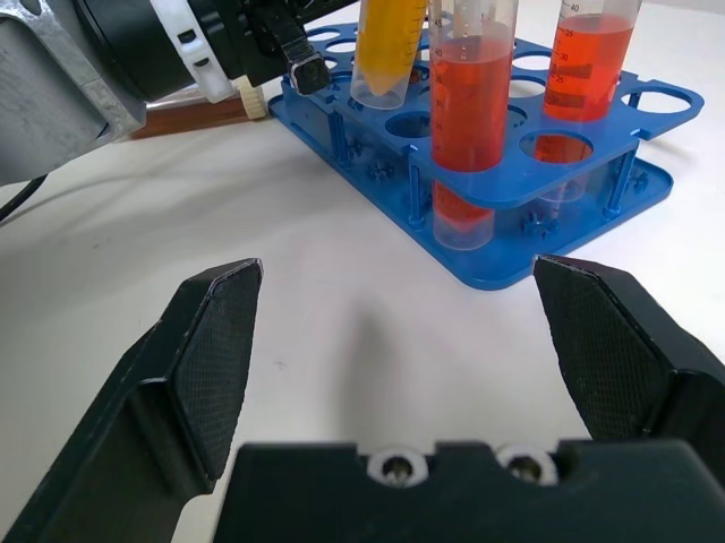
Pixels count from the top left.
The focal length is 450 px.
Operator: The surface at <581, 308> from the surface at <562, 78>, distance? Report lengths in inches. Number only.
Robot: 5.3
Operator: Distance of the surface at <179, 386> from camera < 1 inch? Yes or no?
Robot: No.
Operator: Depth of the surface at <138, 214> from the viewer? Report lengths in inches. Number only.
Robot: 9.9
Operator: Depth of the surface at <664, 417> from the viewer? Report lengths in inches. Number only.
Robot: 2.5
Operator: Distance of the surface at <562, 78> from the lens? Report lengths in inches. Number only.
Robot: 7.1
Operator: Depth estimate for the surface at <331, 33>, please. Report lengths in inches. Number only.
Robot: 12.7
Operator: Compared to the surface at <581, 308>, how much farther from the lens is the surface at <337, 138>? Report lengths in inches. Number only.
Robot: 6.4
